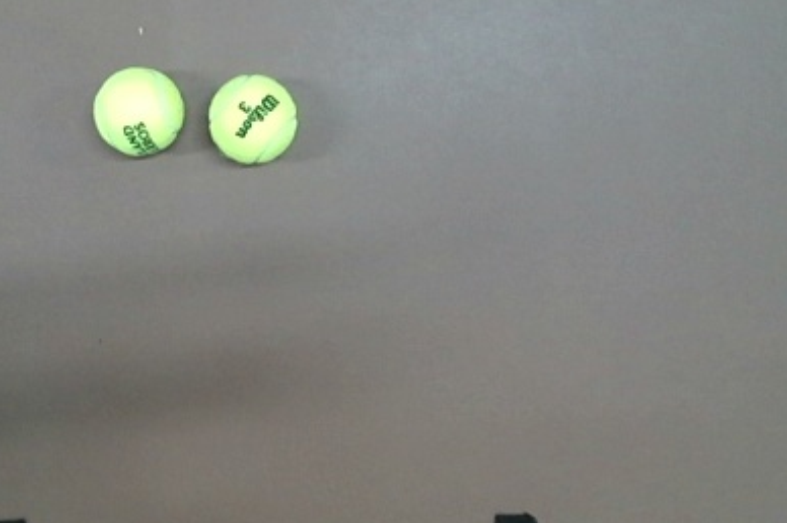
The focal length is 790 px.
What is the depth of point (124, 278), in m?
0.666
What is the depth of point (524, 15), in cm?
62.3
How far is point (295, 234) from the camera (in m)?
0.656
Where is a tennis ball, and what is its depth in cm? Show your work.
Position in the image: (136, 104)
Opposite edges: (94, 111), (183, 111)
Apparent span = 183 - 94 = 89 px
Actual span ≈ 6.8 cm
Depth = focal length * actual span / apparent span = 790 * 6.8 / 89 = 60.4 cm
